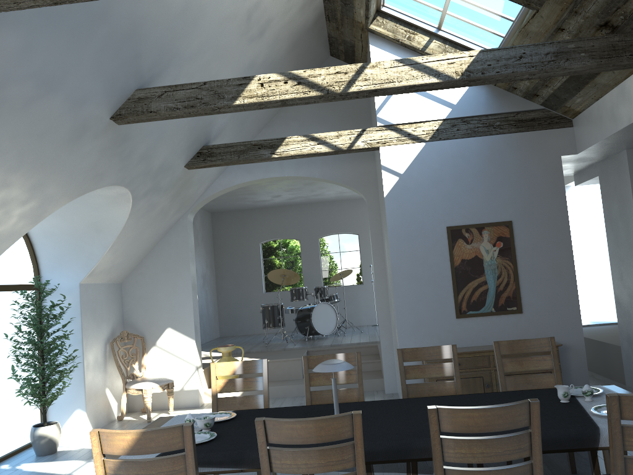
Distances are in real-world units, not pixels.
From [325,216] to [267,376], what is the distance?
8721 millimetres

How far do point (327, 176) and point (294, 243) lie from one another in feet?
17.8

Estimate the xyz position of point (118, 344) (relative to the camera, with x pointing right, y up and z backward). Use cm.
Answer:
(-265, -144, -734)

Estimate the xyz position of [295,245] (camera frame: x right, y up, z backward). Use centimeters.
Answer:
(-49, -18, -1300)

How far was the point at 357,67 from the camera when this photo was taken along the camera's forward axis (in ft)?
14.8

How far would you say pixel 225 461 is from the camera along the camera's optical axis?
9.16 feet

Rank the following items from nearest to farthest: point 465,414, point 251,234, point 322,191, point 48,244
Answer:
point 465,414 → point 48,244 → point 322,191 → point 251,234

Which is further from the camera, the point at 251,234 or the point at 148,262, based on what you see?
the point at 251,234

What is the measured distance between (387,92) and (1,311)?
4.72 meters

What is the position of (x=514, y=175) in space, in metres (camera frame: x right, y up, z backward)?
(2.26, 0.70, -6.27)

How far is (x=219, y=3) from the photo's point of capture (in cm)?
468

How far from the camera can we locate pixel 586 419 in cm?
286

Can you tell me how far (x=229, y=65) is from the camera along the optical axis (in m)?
5.65

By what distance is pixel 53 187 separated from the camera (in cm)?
471

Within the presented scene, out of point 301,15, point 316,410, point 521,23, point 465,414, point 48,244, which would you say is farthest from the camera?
point 48,244

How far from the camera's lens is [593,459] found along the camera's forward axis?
104 inches

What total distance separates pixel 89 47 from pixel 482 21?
3972mm

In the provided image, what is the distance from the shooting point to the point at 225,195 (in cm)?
1089

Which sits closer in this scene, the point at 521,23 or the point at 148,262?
the point at 521,23

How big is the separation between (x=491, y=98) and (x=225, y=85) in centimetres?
332

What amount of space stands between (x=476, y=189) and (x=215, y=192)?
3.62m

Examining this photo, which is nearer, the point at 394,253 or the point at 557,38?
the point at 557,38

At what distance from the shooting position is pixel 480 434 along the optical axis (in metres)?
2.76
